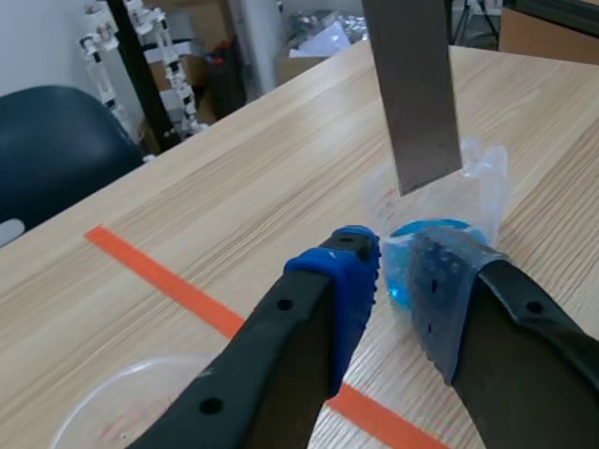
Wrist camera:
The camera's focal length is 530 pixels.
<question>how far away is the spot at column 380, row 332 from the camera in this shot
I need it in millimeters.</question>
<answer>355 mm, roughly.</answer>
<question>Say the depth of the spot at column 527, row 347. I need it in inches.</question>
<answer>I'd estimate 3.6 in.</answer>
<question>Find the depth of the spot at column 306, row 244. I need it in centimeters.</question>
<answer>It's 45.0 cm away.</answer>
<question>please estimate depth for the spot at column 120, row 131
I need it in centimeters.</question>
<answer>Looks like 71.8 cm.</answer>
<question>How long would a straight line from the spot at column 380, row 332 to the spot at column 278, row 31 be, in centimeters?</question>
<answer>It comes to 240.0 cm.</answer>
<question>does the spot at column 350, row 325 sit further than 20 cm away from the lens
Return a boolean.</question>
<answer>False</answer>
